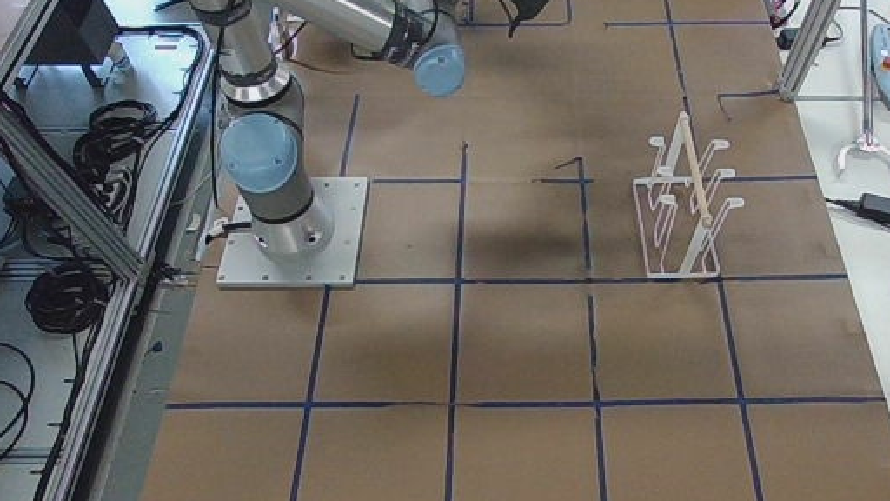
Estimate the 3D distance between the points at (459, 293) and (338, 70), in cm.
66.4
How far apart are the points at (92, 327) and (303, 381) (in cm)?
118.3
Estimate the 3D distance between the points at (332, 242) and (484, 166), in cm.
34.3
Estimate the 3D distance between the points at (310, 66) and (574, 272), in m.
0.792
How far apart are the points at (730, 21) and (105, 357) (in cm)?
191.3
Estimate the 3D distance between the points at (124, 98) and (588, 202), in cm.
199.7
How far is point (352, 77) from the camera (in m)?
1.448
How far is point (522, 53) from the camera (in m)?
1.489
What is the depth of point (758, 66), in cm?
145.0
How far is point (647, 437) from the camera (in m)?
1.031
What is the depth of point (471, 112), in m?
1.395
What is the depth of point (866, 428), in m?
1.030
